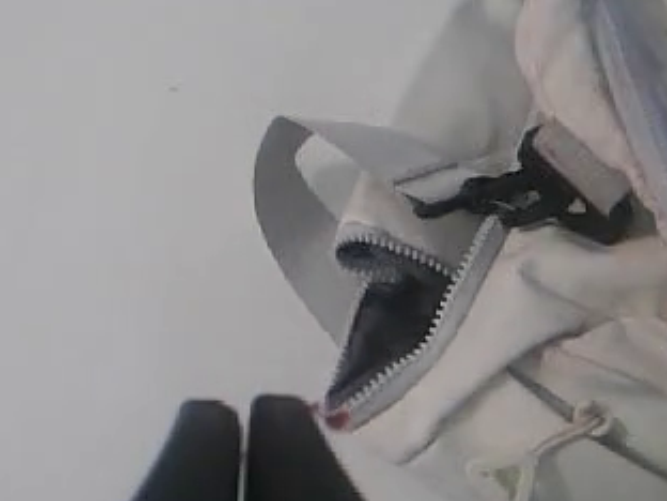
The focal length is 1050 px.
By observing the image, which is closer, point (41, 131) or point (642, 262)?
point (642, 262)

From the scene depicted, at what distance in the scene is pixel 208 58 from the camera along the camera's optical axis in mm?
544

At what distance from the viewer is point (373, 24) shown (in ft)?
1.824

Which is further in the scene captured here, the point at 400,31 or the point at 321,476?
the point at 400,31

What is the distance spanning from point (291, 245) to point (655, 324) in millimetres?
187

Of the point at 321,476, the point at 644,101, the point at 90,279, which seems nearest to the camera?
the point at 321,476

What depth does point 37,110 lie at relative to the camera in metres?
0.525

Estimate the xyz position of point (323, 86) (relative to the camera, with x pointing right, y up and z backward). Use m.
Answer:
(-0.005, 0.083, -0.534)

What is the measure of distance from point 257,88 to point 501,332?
0.748 ft

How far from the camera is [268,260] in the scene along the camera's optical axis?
0.479 metres

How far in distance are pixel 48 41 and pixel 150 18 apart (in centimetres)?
5.7

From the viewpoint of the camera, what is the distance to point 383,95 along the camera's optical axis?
0.530m

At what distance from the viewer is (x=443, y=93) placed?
0.527m

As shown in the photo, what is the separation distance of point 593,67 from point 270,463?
296 mm

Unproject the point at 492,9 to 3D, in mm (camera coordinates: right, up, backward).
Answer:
(83, 126, -554)

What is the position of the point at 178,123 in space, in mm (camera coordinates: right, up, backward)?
(-78, 64, -522)

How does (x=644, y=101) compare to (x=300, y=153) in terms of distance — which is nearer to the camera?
(x=644, y=101)

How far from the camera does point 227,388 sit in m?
0.445

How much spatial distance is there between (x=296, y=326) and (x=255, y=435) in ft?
1.160

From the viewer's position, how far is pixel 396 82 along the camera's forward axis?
535 mm

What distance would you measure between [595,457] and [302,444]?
0.257 meters

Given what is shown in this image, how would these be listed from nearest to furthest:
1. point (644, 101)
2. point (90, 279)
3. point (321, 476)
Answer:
point (321, 476)
point (644, 101)
point (90, 279)

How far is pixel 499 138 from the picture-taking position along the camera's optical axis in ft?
1.678
